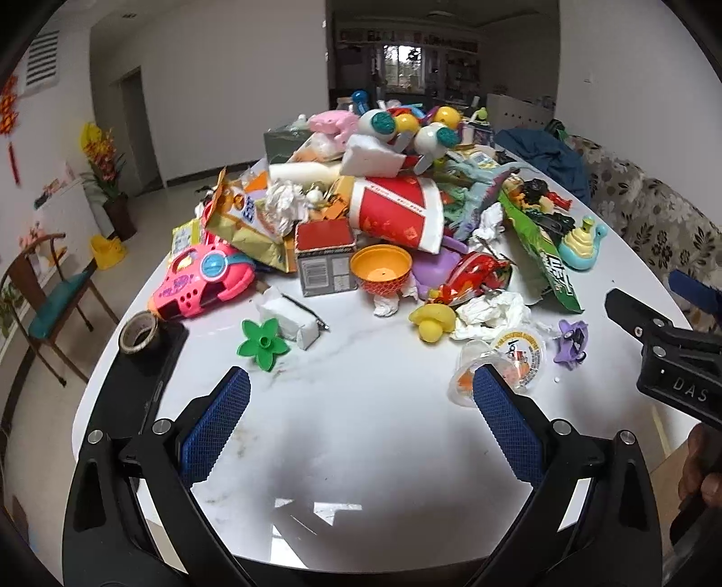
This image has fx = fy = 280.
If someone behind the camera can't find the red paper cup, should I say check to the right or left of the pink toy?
Right
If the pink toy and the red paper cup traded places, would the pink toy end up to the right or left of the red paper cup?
Right
